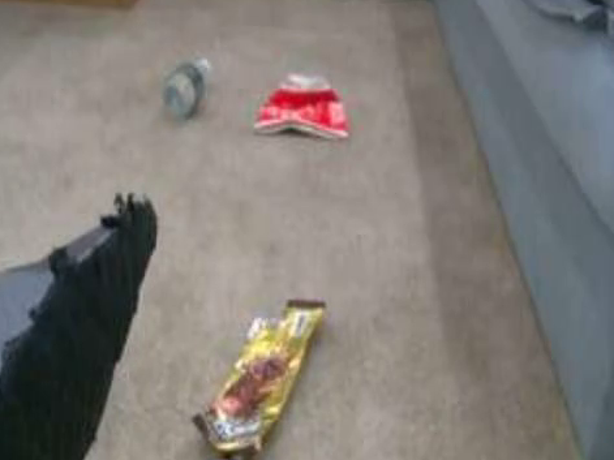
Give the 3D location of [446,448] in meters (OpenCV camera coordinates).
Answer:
(0.145, 0.170, 0.649)

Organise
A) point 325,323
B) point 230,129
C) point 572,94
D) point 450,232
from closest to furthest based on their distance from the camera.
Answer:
1. point 572,94
2. point 325,323
3. point 450,232
4. point 230,129

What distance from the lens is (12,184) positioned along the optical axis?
994 millimetres

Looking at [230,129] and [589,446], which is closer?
[589,446]

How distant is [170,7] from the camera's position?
1715 millimetres

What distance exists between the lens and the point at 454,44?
1410mm

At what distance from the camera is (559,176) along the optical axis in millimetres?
687

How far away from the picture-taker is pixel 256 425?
2.094 ft

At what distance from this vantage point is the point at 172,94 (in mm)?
1166

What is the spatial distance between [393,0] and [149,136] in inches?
39.42

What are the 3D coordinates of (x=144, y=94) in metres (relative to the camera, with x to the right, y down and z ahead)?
(-0.313, -0.199, 1.270)

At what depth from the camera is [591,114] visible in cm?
56.1

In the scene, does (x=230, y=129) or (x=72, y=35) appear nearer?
(x=230, y=129)

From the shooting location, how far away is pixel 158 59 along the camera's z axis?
4.649 feet

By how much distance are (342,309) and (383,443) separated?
183 mm

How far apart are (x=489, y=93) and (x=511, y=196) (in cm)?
20.0

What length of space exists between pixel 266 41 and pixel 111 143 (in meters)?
0.54

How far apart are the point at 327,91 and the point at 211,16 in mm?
608

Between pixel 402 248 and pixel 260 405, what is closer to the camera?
pixel 260 405

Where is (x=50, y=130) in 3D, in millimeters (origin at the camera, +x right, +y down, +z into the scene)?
(-437, -128, 1134)

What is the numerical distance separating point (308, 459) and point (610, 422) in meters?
0.30

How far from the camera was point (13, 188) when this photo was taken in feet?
3.24

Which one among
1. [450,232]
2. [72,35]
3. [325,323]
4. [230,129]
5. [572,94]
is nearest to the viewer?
[572,94]
